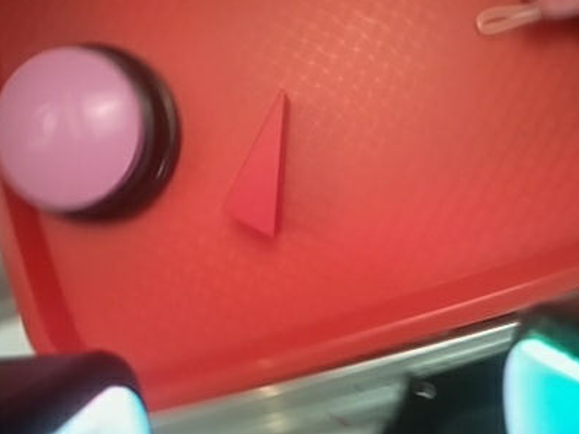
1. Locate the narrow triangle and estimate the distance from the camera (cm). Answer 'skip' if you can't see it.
(260, 164), 23.9 cm
